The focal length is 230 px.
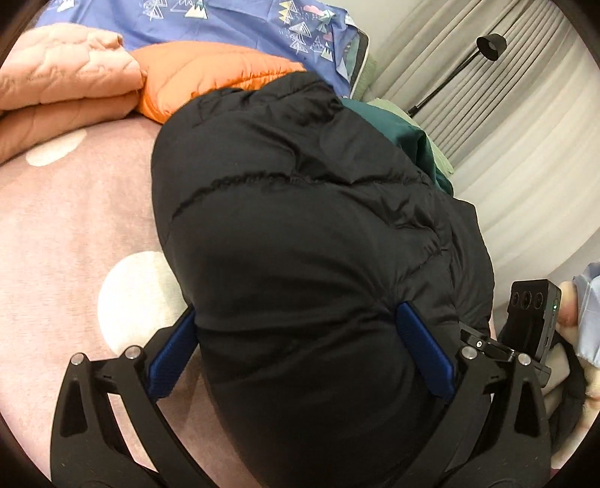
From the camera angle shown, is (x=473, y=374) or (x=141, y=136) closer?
(x=473, y=374)

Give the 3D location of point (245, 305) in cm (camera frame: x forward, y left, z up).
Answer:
(8.3, 2.1, -2.5)

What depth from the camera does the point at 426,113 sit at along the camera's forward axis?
95.4 cm

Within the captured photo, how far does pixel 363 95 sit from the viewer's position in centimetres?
111.2

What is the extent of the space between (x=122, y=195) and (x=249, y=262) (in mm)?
120

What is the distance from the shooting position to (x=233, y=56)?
0.169 metres

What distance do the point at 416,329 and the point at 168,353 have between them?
0.101m

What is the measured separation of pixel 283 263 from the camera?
0.091 m

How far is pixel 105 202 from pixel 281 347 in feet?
0.478

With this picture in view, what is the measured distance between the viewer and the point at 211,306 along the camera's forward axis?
3.28 inches

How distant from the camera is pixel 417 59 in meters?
0.881

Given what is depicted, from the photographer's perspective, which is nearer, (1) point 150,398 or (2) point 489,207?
(1) point 150,398

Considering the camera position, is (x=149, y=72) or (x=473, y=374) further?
(x=149, y=72)

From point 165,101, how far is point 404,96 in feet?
4.355

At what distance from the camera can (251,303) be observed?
0.276 feet

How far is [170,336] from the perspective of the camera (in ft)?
0.252

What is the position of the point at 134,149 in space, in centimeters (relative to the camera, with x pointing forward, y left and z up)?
(15.1, 14.6, 8.0)
